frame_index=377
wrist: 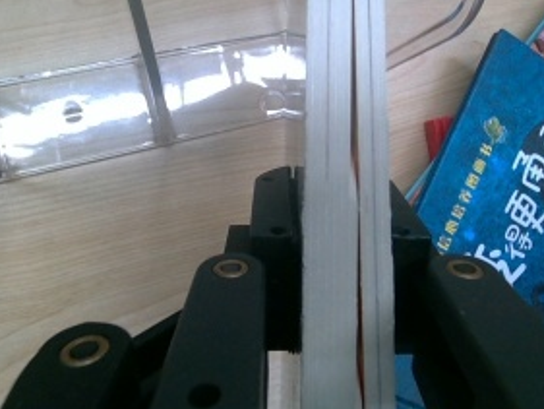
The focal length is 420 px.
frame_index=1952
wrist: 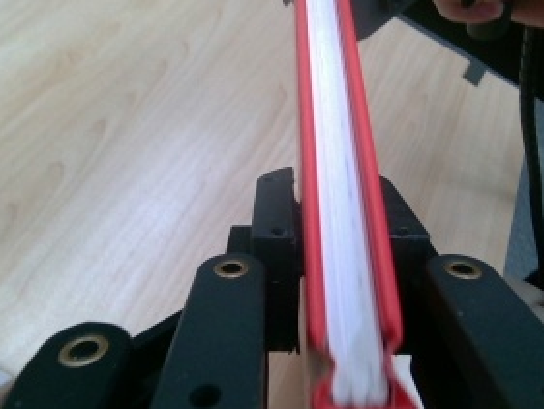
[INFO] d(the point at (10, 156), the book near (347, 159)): 0.30 meters
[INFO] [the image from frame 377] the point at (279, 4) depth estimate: 0.23 meters
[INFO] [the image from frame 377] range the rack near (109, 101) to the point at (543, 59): 0.24 meters
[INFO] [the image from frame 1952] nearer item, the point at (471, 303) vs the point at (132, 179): the point at (471, 303)
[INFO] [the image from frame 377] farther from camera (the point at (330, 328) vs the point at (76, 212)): the point at (76, 212)
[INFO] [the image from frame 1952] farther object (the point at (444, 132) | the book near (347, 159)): the point at (444, 132)
